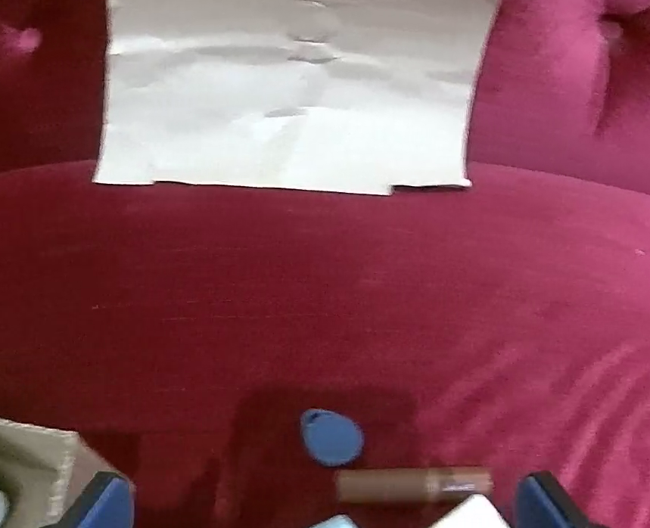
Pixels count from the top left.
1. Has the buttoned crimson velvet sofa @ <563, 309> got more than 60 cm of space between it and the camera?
No.
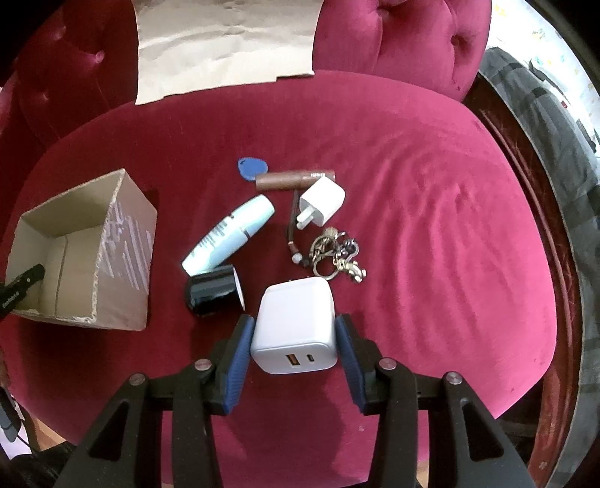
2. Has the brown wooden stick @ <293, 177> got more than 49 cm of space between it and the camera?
No.
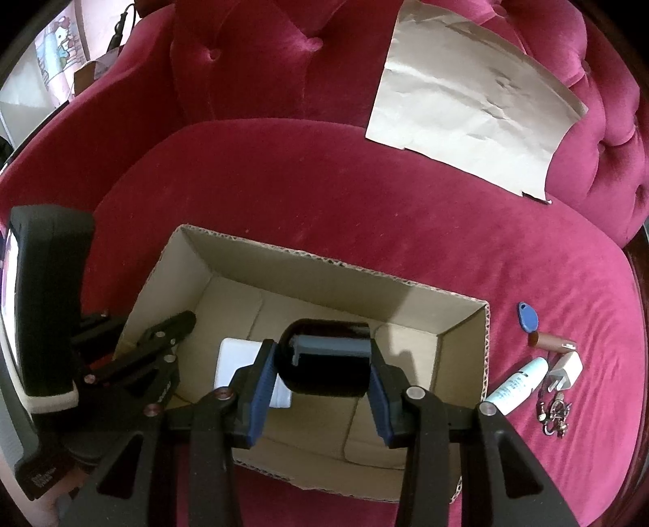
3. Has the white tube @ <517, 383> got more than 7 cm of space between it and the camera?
Yes.
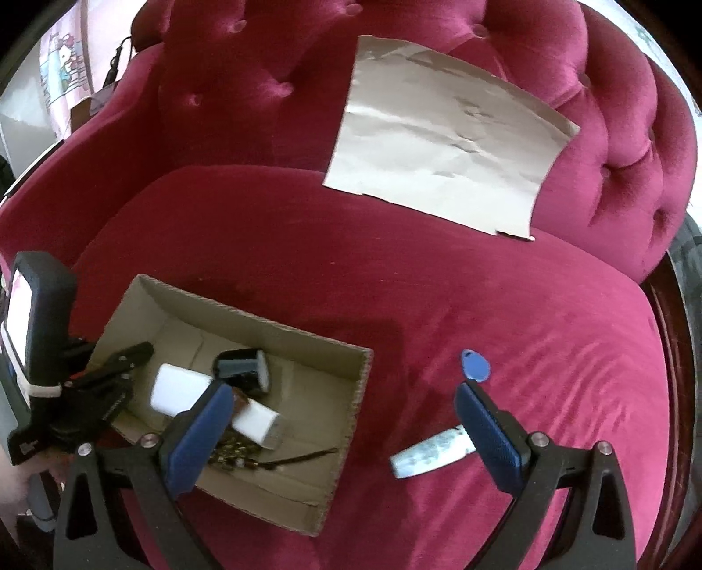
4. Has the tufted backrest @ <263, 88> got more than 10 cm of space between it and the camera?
Yes.
